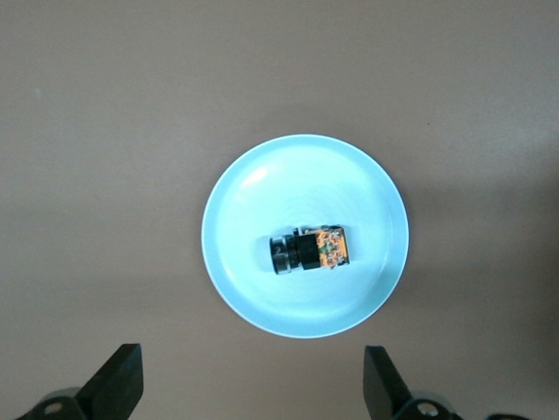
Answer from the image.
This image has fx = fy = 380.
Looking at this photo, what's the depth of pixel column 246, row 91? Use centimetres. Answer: Maybe 35cm.
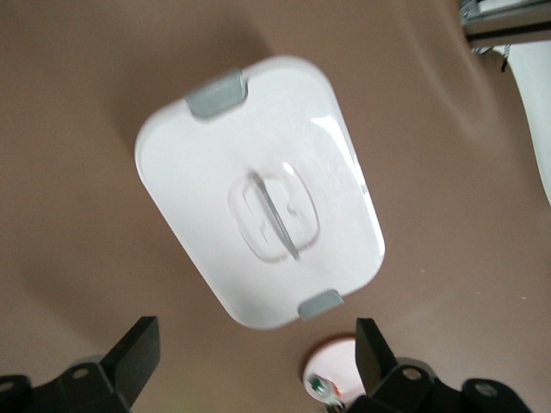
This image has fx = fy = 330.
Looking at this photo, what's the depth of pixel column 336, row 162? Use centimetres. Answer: Maybe 40cm.
